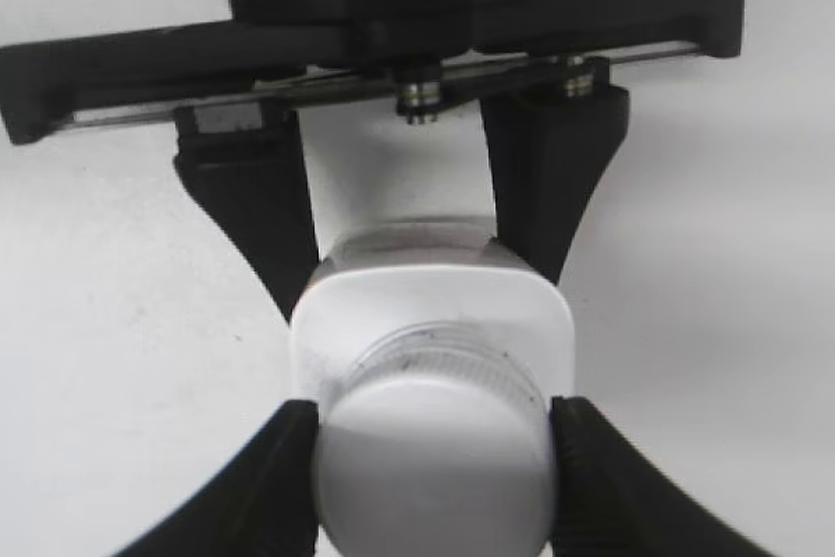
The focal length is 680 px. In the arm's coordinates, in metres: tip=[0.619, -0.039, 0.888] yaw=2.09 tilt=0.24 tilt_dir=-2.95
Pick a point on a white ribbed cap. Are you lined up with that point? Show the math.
White ribbed cap: at (433, 481)
Going straight down, the gripper lands at: (436, 452)
Offset right in the image: about -0.002 m
Offset up in the image: about 0.006 m (as if seen from straight overhead; perspective puts the point's pixel below the landing spot)
Image right, in the arm's axes = (cos(yaw), sin(yaw)) = (cos(2.09), sin(2.09)) = (-0.496, 0.868)
Image up, in the arm's axes = (-sin(yaw), cos(yaw)) = (-0.868, -0.496)
Move = offset right * image right + offset up * image up = -0.002 * (-0.496, 0.868) + 0.006 * (-0.868, -0.496) = (-0.004, -0.005) m
Target = tip + move = (0.619, -0.039) + (-0.004, -0.005) = (0.615, -0.044) m
Length of the move = sqrt((-0.004)^2 + (-0.005)^2) = 0.006 m
Lined up (within 0.02 m)? 0.006 < 0.02, so yes
